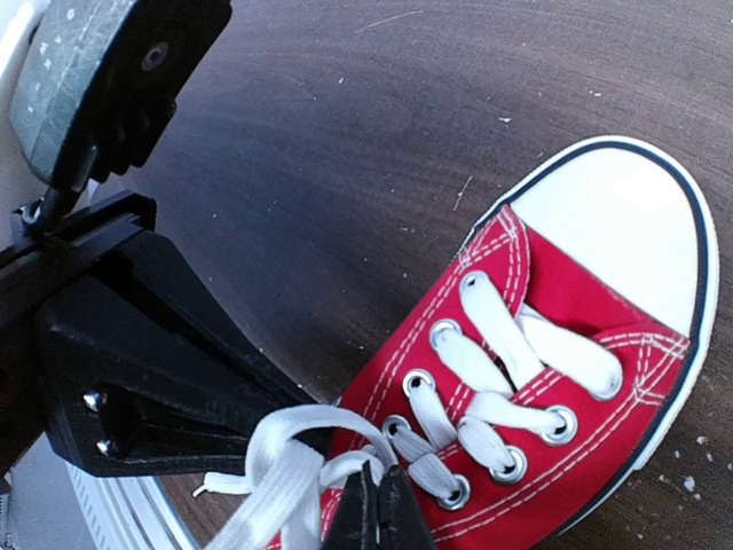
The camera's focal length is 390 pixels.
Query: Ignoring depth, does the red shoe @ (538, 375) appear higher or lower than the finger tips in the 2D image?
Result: Higher
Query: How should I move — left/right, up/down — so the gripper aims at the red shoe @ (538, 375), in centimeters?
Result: Right 4.1cm and up 2.6cm
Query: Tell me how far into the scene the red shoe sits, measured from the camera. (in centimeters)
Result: 9.1cm
